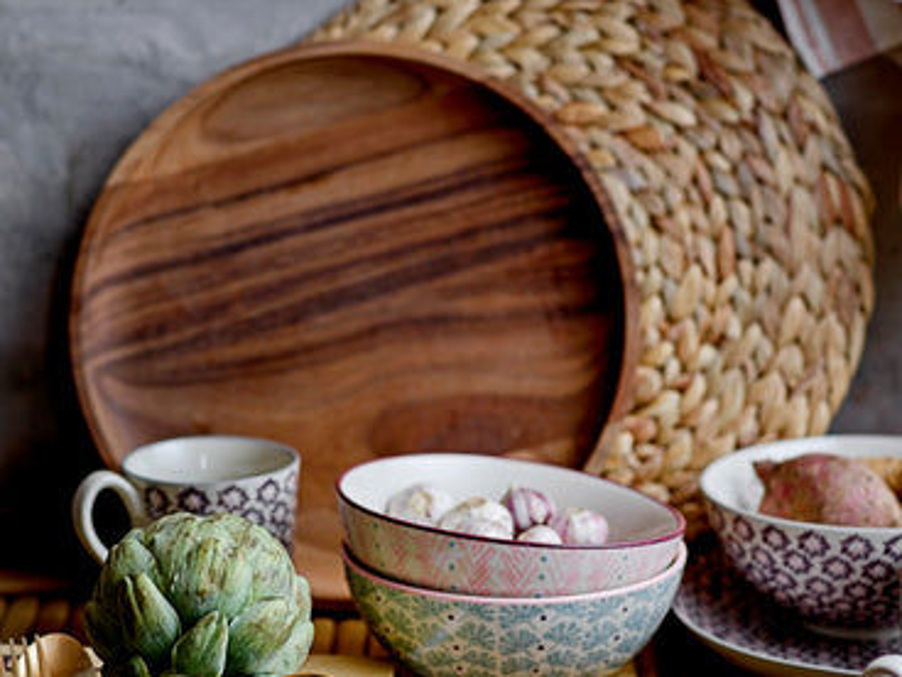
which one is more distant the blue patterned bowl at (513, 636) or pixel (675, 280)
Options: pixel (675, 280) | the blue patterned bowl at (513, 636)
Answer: pixel (675, 280)
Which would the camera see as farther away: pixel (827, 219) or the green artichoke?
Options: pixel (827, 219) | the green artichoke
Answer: pixel (827, 219)
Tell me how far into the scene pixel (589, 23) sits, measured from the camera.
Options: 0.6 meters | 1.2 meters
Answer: 1.2 meters
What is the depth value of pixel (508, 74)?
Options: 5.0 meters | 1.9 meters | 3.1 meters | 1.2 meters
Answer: 1.2 meters
